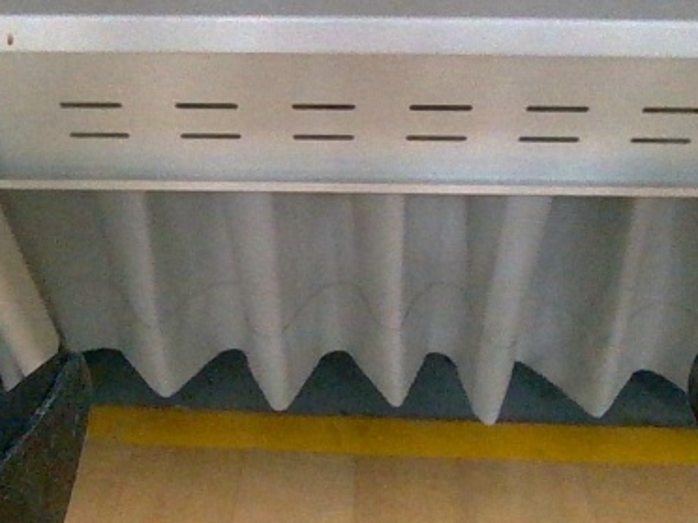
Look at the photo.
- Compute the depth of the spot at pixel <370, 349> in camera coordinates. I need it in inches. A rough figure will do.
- Approx. 30 inches
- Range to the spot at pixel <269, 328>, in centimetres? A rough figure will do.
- Approx. 73 centimetres
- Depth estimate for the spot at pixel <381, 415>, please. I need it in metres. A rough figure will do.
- Approx. 0.88 metres
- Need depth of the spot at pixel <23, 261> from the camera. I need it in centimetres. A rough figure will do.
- Approx. 65 centimetres
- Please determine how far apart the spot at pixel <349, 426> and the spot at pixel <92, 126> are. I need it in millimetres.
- Approx. 470 millimetres
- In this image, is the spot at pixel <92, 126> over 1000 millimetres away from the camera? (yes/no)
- No
